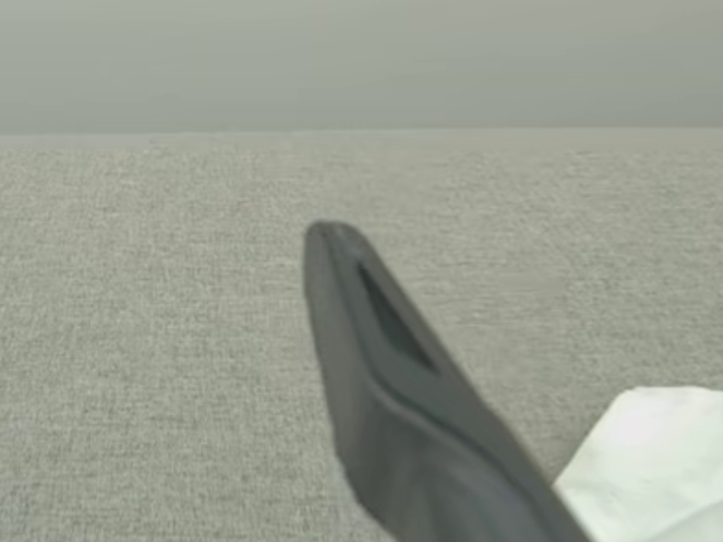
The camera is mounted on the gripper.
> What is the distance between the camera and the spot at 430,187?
Approximately 39.2 centimeters
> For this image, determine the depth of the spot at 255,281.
Approximately 32.0 centimeters
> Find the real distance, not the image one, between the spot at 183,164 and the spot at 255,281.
Approximately 9.7 centimeters
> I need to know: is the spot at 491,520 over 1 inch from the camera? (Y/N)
Y
